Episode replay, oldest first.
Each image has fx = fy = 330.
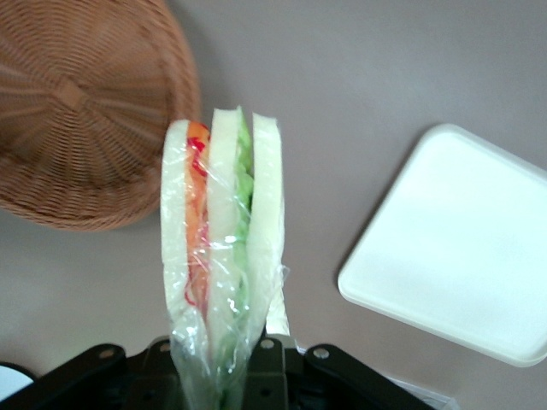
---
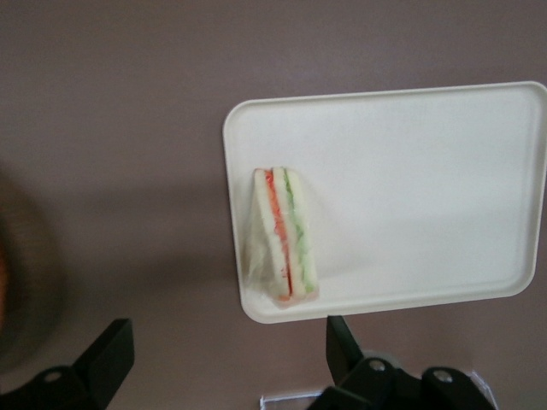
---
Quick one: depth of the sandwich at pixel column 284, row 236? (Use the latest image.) 363 mm
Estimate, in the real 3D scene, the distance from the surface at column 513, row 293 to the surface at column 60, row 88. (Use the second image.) 606 mm
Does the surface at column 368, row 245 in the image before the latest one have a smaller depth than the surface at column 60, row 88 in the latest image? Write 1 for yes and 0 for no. 0
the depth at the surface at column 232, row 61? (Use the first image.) 365 mm
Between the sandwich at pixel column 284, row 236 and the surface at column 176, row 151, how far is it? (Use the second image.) 155 mm
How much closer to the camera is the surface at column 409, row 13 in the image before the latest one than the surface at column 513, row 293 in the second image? 91 mm
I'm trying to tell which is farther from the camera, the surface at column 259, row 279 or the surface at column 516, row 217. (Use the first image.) The surface at column 516, row 217
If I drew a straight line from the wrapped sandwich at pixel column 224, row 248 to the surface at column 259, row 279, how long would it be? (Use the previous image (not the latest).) 16 mm
